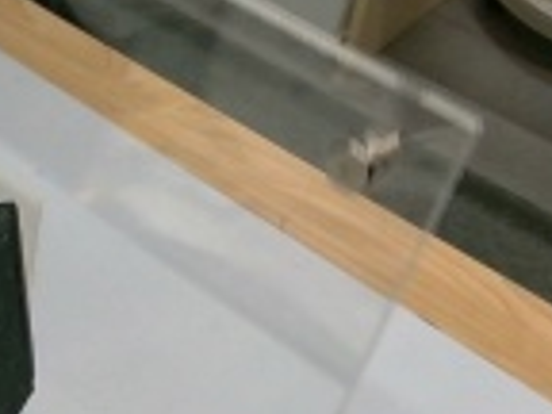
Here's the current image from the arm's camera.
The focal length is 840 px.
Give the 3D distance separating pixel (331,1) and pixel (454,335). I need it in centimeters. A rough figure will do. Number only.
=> 122
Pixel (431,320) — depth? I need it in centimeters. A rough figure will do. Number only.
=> 44
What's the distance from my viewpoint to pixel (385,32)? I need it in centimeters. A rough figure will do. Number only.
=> 172
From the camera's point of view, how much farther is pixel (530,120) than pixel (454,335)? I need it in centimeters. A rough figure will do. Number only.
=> 122
